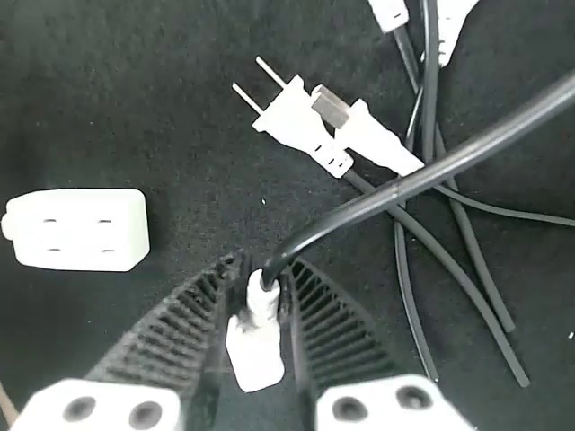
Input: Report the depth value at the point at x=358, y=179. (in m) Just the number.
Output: 0.16
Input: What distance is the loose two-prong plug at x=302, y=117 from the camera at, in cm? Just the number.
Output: 15
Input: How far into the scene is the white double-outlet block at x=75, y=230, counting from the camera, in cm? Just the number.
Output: 15
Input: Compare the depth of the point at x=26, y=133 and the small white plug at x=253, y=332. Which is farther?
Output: point at x=26, y=133
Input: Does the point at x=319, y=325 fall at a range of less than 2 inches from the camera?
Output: No
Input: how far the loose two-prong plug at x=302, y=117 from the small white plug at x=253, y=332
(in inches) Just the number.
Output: 3
